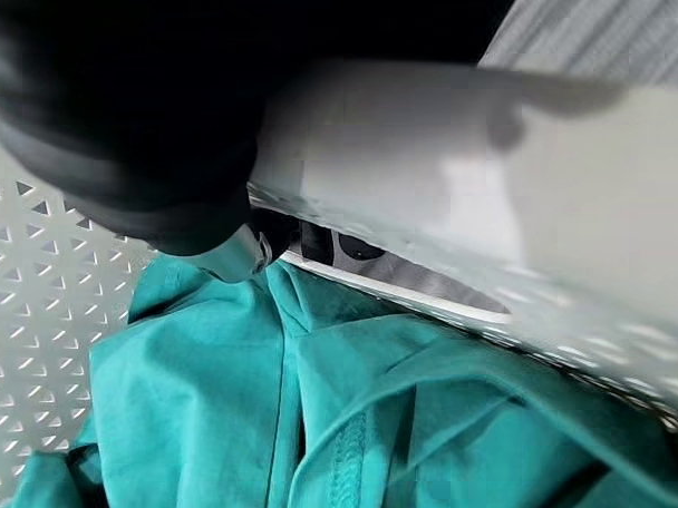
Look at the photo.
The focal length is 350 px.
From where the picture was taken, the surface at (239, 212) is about 7.4 centimetres away.
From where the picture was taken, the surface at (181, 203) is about 6.2 centimetres away.
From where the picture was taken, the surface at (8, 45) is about 3.9 centimetres away.
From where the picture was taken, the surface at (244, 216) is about 7.7 centimetres away.
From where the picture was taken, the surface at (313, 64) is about 6.1 centimetres away.
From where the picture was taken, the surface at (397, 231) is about 6.3 centimetres away.
